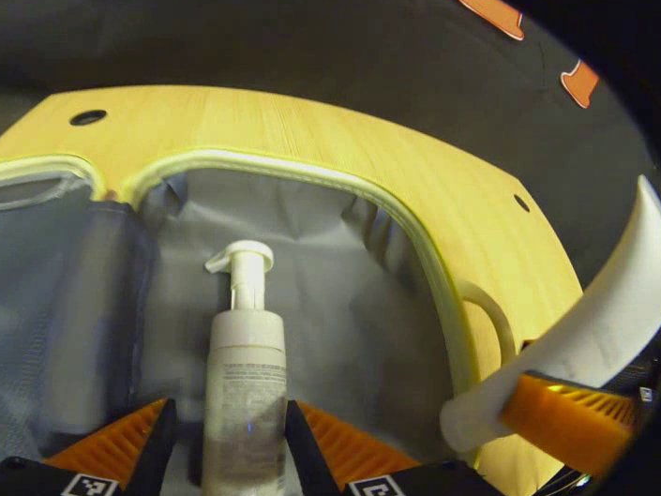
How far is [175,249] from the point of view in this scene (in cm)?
19.7

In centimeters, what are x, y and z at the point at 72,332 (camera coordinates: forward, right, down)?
(9.1, -11.1, 4.1)

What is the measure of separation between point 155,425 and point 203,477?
0.142ft

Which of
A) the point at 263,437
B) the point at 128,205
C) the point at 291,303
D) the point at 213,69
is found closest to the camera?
the point at 263,437

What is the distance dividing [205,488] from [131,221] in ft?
0.583

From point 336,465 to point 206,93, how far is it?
561 mm

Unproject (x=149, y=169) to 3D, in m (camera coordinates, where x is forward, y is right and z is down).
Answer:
(0.178, -0.121, -0.068)

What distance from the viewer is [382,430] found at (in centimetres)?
16.7

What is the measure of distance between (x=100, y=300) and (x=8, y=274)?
0.099 m

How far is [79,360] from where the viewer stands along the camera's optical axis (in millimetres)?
85

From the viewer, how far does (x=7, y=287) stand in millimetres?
105

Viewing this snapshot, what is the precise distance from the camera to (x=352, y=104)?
52.4 cm

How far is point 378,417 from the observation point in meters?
0.173

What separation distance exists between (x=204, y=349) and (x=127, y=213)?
0.107 m

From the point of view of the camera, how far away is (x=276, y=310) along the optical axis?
0.654ft

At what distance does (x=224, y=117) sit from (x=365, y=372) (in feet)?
1.315

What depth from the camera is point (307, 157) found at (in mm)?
370

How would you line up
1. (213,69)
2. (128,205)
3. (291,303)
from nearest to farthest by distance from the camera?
(128,205) < (291,303) < (213,69)

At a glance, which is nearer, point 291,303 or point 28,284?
point 28,284

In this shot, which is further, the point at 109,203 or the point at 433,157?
the point at 433,157

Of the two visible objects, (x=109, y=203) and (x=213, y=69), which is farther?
(x=213, y=69)

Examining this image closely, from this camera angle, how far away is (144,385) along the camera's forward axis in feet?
0.420

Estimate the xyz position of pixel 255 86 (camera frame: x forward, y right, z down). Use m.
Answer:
(0.464, -0.105, -0.337)
